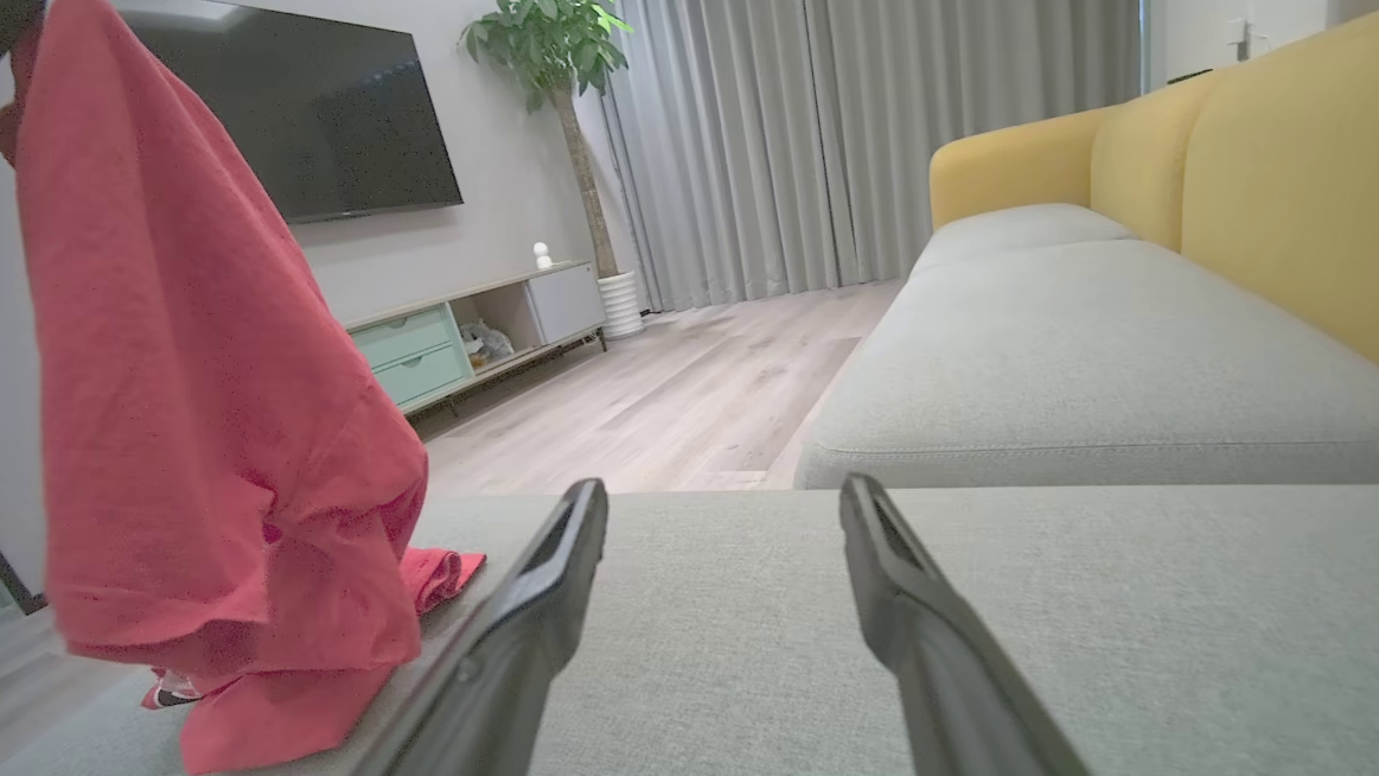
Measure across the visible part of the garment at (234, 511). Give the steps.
True span ≈ 31.6 cm
Opposite edges: (186, 87), (263, 764)
Span in pixels = sqrt((263 - 186)^2 + (764 - 87)^2) = 681 px
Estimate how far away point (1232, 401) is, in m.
0.489
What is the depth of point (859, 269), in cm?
353.4
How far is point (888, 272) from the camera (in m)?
3.475
